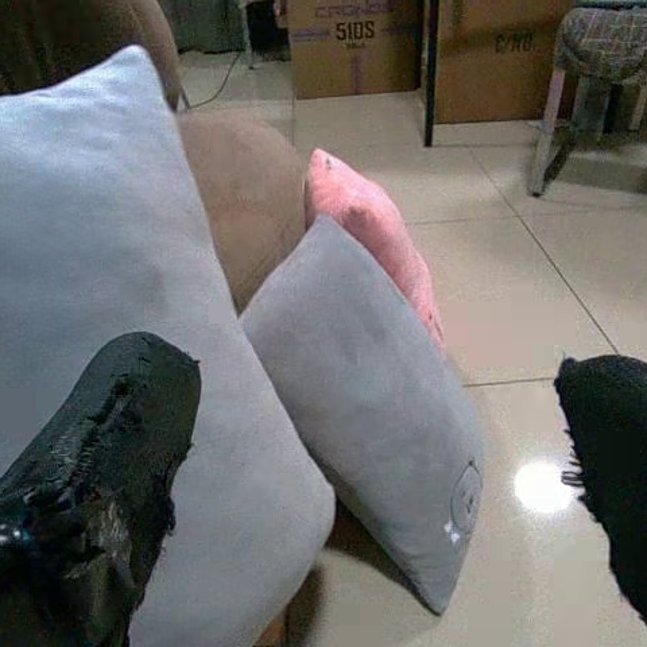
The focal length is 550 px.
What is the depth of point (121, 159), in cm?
29.3
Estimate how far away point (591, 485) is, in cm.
9.1
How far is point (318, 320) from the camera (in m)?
0.510
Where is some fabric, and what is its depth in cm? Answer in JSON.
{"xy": [58, 241], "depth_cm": 25.9}
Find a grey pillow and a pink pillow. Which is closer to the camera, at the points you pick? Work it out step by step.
Grey pillow: at (382, 411), depth: about 52.5 cm
Pink pillow: at (340, 194), depth: about 65.9 cm
Comparison: 52.5 < 65.9
Answer: grey pillow
